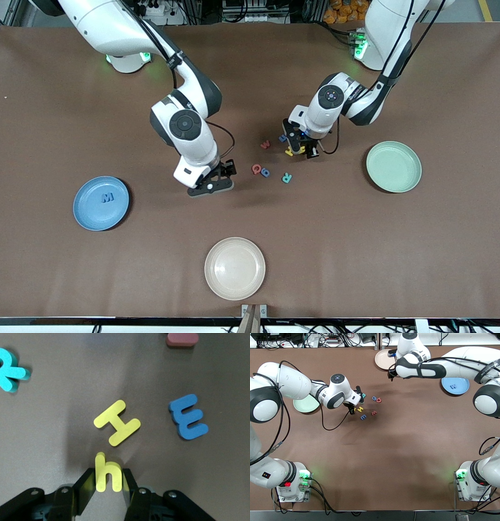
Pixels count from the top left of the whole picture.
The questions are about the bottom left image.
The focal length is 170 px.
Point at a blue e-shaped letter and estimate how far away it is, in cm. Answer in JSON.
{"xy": [188, 417], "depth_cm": 14.5}
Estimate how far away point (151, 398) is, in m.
0.151
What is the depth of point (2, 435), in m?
0.154
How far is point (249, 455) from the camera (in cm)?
15.4
